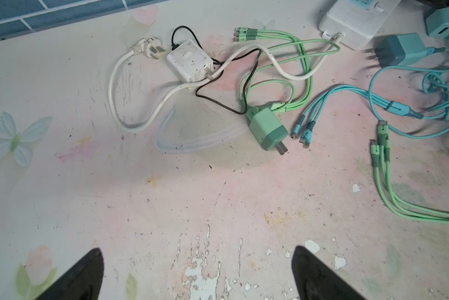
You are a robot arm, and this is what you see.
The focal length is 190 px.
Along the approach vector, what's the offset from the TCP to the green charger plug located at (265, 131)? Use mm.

176 mm

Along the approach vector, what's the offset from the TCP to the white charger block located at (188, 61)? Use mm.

271 mm

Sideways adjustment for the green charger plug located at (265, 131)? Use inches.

3.8 in to the right

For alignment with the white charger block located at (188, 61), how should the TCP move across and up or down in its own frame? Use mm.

8 mm to the left, then 61 mm up

